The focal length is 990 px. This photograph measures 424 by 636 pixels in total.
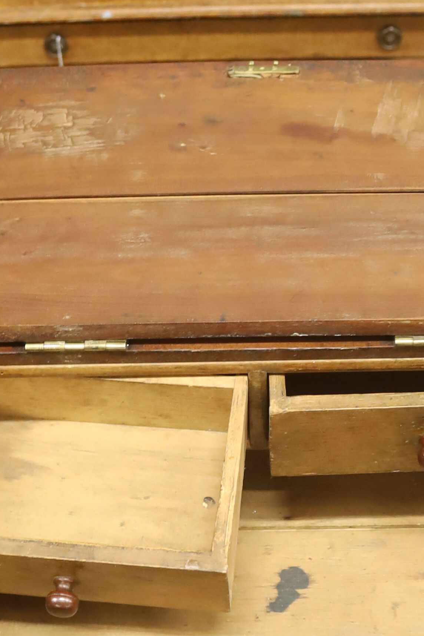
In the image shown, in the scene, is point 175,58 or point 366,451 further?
point 175,58

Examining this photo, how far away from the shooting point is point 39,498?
1378mm

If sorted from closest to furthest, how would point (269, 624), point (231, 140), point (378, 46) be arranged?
point (269, 624)
point (231, 140)
point (378, 46)

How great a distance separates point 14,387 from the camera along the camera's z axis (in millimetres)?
1396

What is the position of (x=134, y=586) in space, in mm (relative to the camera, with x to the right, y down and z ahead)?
(-97, 331, 1202)

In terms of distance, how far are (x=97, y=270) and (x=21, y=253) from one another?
11 cm

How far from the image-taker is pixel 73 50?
2067 millimetres

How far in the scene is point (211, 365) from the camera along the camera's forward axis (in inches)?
51.6

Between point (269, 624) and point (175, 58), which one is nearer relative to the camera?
point (269, 624)

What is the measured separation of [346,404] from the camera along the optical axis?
4.19ft

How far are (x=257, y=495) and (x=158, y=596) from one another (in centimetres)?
32

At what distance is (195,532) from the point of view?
53.0 inches

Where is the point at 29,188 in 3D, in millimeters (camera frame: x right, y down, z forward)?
(-266, -185, 1507)

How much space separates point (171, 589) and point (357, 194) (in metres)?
0.63

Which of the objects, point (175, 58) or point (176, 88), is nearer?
point (176, 88)

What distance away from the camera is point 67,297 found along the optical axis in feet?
4.39

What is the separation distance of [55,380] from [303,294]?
0.36 meters

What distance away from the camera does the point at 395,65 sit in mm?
1679

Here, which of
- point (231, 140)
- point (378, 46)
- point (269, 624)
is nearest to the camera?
point (269, 624)

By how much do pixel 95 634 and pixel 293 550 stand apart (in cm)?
31

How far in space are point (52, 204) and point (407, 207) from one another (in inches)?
20.0

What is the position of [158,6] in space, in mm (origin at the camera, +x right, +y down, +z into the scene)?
(-100, -583, 1996)

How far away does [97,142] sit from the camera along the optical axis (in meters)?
1.58
